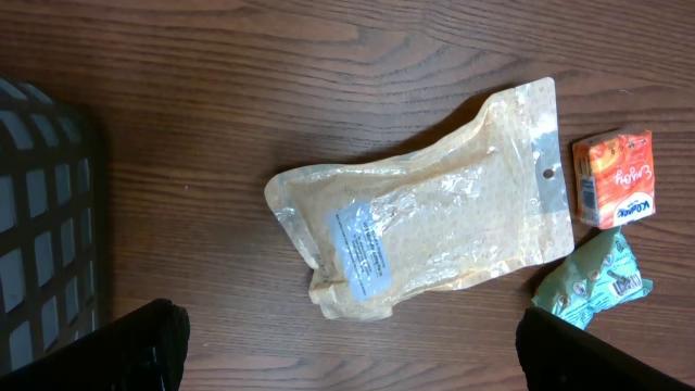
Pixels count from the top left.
Q: Which is safer from a crop that removes the bottom part of the photo, the small orange packet located at 614,158 or the teal packet located at 597,281?
A: the small orange packet
Q: With the picture turned half a revolution, where would the small orange packet located at 614,158 lie relative to the gripper, left or right?
A: left
